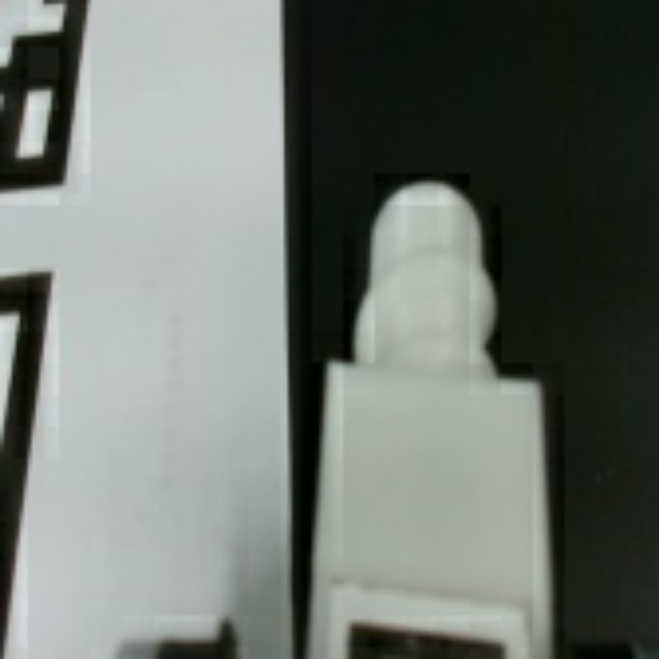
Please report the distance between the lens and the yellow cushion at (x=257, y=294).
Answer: can't see any yellow cushion
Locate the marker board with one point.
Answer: (x=61, y=278)
